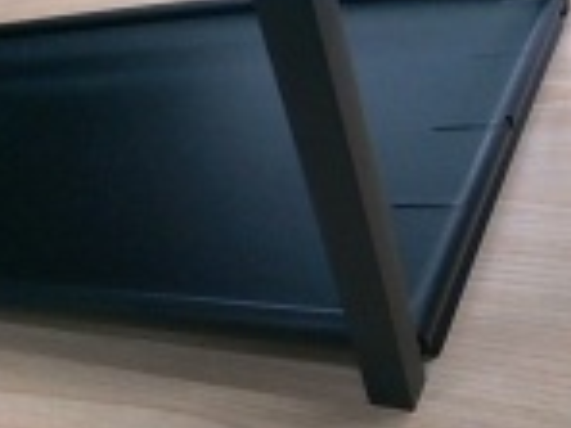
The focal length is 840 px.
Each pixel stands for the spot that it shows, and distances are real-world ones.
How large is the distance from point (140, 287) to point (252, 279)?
3.1 centimetres

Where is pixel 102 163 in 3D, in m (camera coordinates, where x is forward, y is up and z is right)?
(0.281, 0.017, -0.062)

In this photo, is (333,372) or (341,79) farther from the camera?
(333,372)

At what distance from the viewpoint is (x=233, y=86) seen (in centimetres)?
30.6

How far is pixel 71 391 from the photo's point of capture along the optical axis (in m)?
0.205

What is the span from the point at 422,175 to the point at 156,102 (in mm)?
125

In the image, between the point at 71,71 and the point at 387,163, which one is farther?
the point at 71,71

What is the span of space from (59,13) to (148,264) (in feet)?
1.087

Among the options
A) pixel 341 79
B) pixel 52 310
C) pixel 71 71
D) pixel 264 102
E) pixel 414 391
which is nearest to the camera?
pixel 341 79

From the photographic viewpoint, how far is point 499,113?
0.245m

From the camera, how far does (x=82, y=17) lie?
407 millimetres

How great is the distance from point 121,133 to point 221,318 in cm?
12.5

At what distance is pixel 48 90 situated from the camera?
354mm

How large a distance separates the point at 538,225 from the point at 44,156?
174 millimetres

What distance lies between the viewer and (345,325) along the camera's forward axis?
0.182 meters

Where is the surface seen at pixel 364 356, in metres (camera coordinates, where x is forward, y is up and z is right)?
(0.170, -0.029, 0.016)

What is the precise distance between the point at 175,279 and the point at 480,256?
0.077 meters

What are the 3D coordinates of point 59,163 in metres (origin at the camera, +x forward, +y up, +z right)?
(0.290, 0.017, -0.079)

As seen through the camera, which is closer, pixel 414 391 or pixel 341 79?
pixel 341 79

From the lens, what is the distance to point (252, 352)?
201 millimetres

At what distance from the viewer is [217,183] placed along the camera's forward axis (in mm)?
251

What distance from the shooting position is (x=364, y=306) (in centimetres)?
16.2

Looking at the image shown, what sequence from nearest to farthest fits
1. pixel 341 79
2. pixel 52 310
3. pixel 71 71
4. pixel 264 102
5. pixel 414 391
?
1. pixel 341 79
2. pixel 414 391
3. pixel 52 310
4. pixel 264 102
5. pixel 71 71
